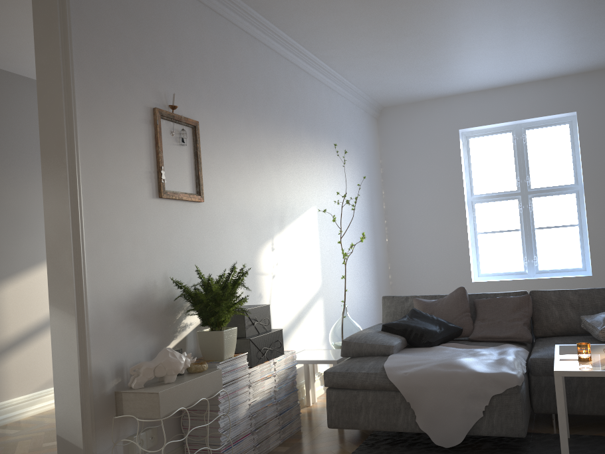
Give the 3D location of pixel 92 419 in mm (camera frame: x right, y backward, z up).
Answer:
(-880, -2465, -809)

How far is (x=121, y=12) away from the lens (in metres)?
2.90

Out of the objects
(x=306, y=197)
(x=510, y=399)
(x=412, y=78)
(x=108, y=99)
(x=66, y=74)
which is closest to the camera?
(x=66, y=74)

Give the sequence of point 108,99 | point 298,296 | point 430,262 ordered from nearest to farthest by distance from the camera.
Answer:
1. point 108,99
2. point 298,296
3. point 430,262

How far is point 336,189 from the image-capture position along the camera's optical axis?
5.50 meters

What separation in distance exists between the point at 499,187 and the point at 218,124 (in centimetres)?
410

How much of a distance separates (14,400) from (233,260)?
232 centimetres

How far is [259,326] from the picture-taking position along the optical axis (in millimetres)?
3467

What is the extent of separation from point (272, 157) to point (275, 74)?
676mm

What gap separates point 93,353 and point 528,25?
13.3 feet

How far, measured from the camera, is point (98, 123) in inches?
106

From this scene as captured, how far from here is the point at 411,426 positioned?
3182mm

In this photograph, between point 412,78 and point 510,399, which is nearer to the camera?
point 510,399

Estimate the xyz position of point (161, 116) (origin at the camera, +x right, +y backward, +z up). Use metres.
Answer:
(-0.74, -3.10, 0.58)

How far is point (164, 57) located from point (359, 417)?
2.26 m

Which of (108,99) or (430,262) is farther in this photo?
(430,262)

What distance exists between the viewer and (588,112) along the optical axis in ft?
20.0

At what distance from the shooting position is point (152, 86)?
307 cm

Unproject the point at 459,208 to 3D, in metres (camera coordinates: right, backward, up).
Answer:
(1.76, -6.60, 0.21)

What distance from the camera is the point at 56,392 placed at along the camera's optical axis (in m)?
2.49

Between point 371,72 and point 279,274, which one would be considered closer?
point 279,274

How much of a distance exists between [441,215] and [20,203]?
4300mm

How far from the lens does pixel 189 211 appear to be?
3269 mm
